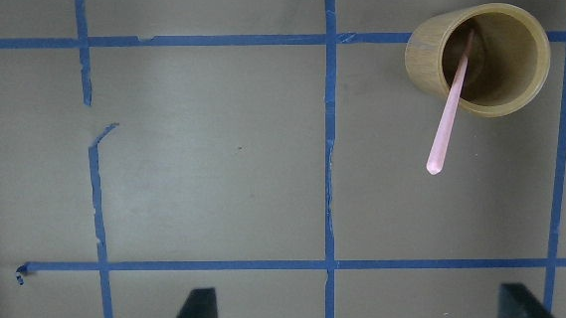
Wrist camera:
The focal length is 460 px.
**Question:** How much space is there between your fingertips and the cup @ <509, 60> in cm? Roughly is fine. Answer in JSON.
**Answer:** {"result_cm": 30}

